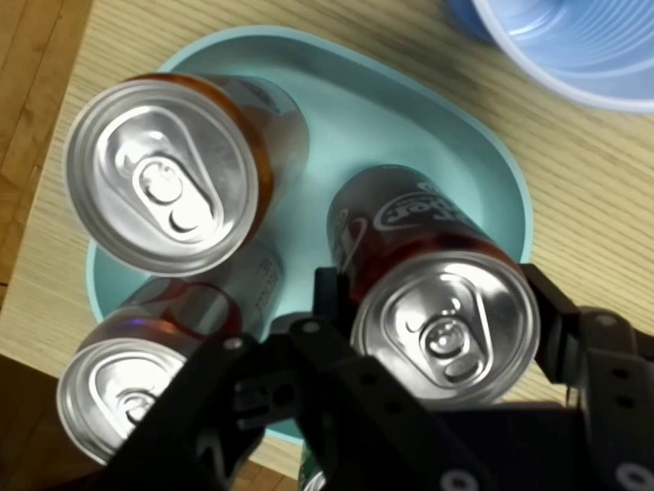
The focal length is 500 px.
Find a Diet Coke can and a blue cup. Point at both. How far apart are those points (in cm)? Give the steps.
Diet Coke can: at (135, 352), depth ≈ 15.7 cm
Blue cup: at (631, 55), depth ≈ 14.7 cm
Difference across the image ≈ 17.4 cm
Depth difference = 15.7 − 14.7 = 1.0 cm
Straight-line distance = √(difference across the image² + depth difference²) = √(17.4² + 1.0²) = 17.4 cm
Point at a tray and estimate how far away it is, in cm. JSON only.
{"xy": [380, 120], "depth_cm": 23.0}
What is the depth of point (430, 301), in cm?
14.0
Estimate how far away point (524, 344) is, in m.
0.142
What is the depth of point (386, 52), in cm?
22.4
